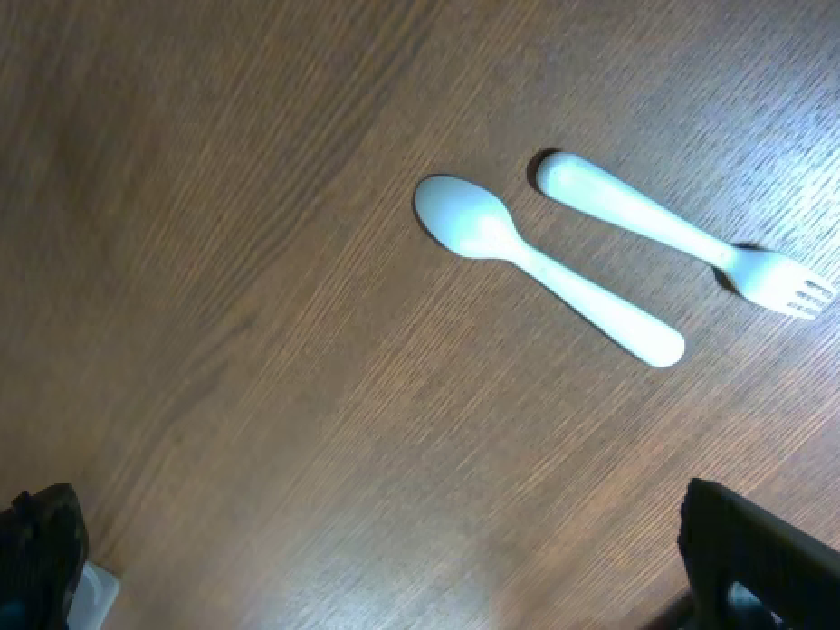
### sideways offset the fork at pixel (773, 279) vs gripper
In centimeters, please.
19.2 centimetres to the right or so.

### What's the sideways correction so the jaws line up with the spoon at pixel (464, 214)? In centimeters, please.
Probably 4.5 centimetres to the right.

### how far do the fingers have to go forward to get to the spoon at pixel (464, 214)
In centimeters, please.
20.3 centimetres.

